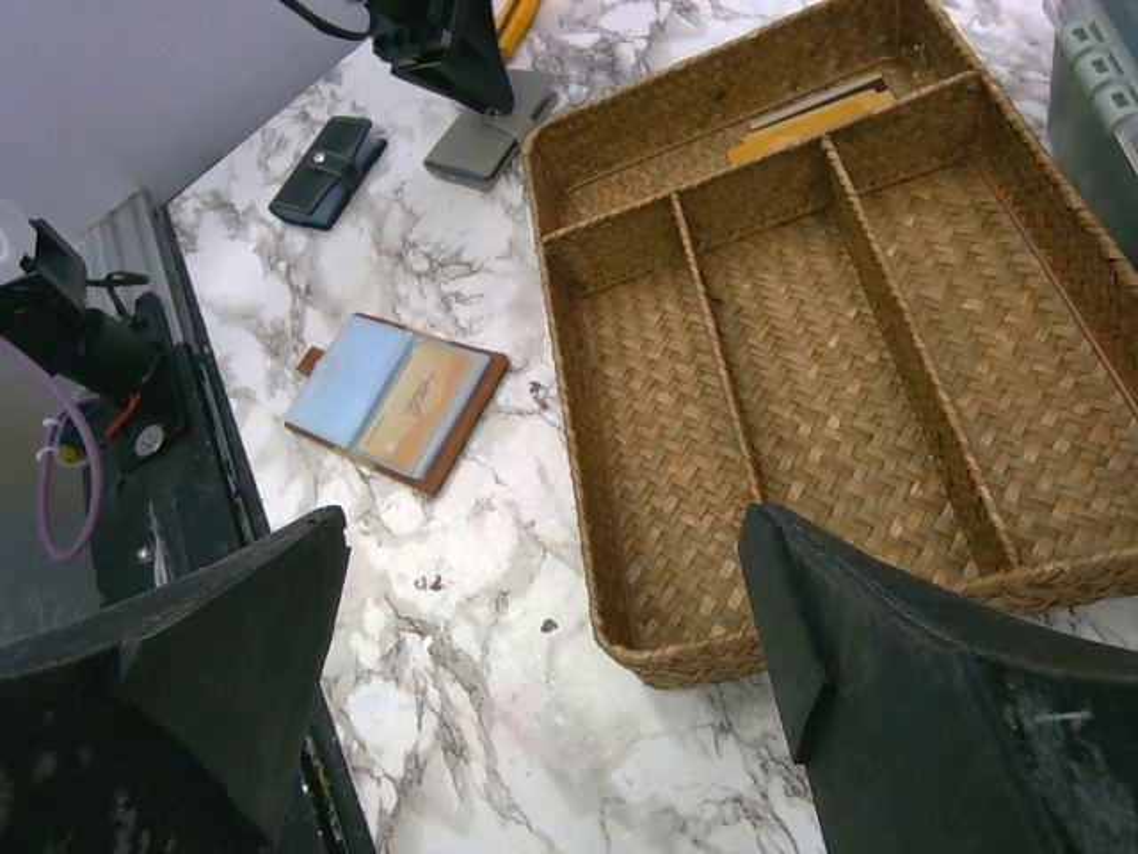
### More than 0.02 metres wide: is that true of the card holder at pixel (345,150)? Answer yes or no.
Yes.

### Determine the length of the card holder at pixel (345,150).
0.110 metres.

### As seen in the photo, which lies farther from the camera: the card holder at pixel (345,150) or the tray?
The card holder.

